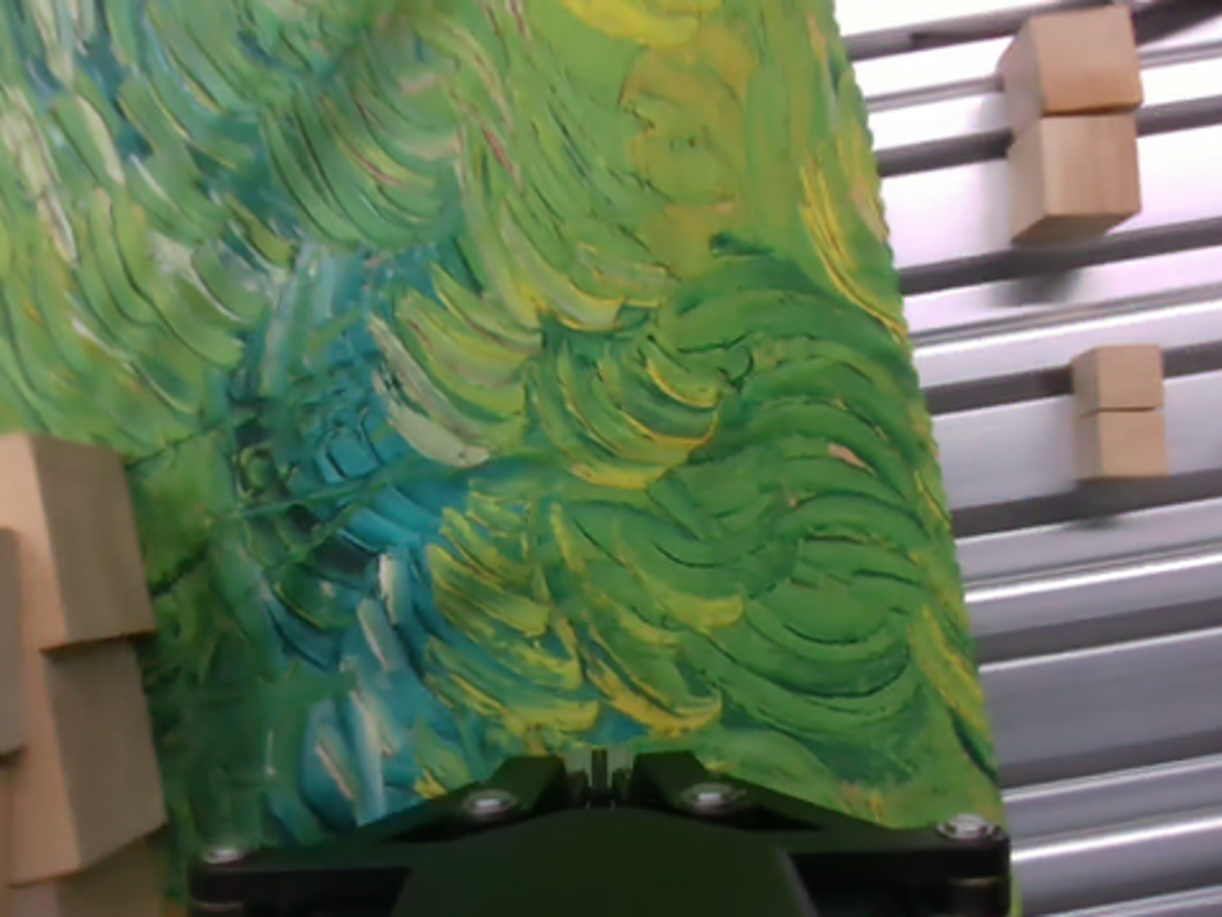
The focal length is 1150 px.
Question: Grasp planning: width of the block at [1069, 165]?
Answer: Best guess: 1.5 inches.

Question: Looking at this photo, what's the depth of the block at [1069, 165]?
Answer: Roughly 13.7 inches from the viewpoint.

